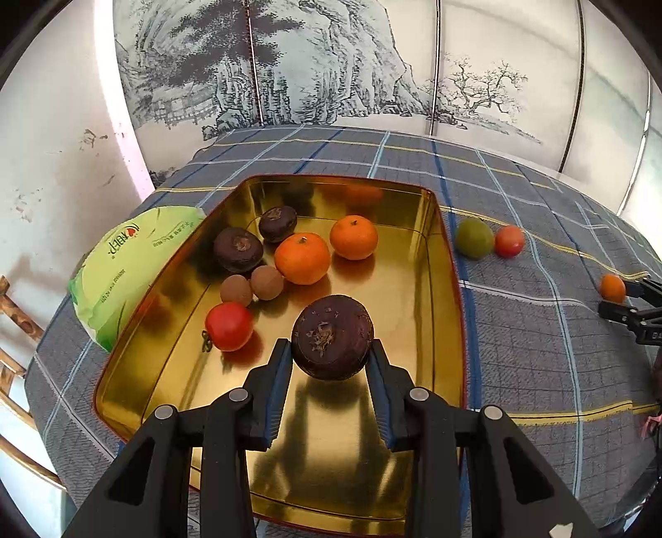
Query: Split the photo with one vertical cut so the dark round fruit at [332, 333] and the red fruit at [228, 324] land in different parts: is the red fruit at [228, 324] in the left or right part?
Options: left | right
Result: left
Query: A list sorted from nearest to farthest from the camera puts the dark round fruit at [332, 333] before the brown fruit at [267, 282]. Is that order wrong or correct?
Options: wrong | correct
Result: correct
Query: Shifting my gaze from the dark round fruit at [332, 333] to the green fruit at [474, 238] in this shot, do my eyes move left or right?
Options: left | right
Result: right
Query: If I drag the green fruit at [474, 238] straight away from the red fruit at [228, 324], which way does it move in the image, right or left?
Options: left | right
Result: right
